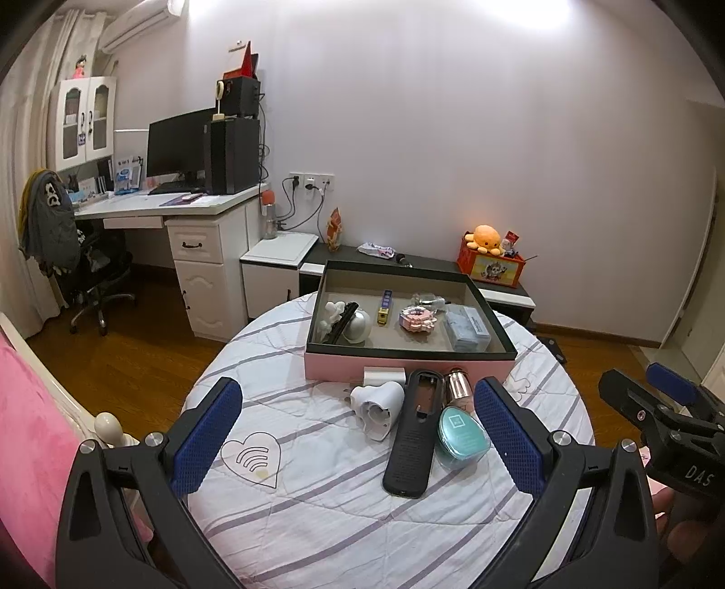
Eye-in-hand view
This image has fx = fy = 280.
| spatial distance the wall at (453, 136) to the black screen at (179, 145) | 149.4 centimeters |
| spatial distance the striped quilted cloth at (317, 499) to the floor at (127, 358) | 151.2 centimeters |
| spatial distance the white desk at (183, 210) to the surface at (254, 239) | 45.0 centimeters |
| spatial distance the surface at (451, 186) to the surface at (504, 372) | 123.8 centimeters |
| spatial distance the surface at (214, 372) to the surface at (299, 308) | 18.8 centimeters |
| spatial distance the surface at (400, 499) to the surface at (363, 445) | 7.3 centimeters |
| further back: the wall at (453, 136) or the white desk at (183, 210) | the wall |
